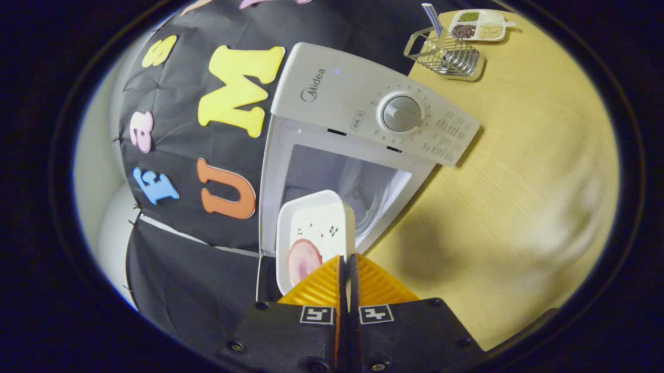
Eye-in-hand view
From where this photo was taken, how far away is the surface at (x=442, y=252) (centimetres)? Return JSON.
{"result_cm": 20.5}
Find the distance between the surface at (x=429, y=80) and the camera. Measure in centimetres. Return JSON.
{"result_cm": 28.5}
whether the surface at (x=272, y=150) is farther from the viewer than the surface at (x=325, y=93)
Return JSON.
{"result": true}
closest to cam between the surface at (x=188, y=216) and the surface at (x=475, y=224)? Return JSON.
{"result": "surface at (x=475, y=224)"}
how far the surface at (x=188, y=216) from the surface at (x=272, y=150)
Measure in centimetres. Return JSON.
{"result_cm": 100.2}
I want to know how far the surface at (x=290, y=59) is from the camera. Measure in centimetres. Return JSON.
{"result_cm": 11.3}
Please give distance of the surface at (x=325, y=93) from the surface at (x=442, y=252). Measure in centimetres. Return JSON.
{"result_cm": 26.1}
